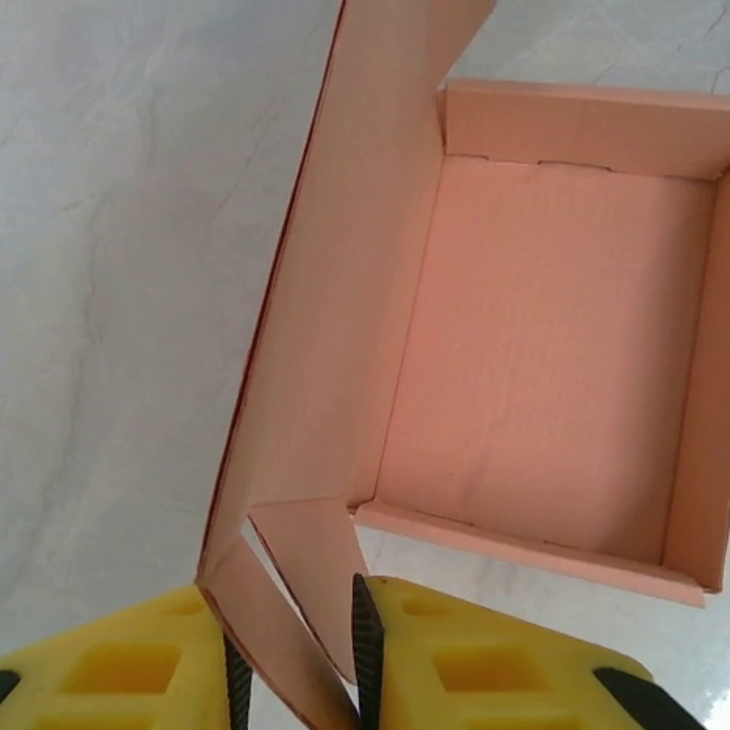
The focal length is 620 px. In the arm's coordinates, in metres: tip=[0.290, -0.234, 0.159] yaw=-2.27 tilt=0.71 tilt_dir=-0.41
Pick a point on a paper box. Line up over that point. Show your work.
Paper box: pixel (498, 367)
Going straight down, the gripper lands at: (395, 553)
Error right in the picture ≈ 0.041 m
Error up in the picture ≈ 0.066 m
Picture right, in the arm's axes = (cos(yaw), sin(yaw)) = (cos(-2.27), sin(-2.27)) = (-0.644, -0.765)
Picture up, in the arm's axes = (-sin(yaw), cos(yaw)) = (0.765, -0.644)
Move = error right · picture right + error up · picture up = 0.041 · (-0.644, -0.765) + 0.066 · (0.765, -0.644) = (0.024, -0.074) m
New position = tip + move = (0.290, -0.234) + (0.024, -0.074) = (0.314, -0.308) m
Distance to move = √(0.024² + (-0.074)²) = 0.078 m
Lined up already (within 0.02 m)? 0.078 ≥ 0.02, so no
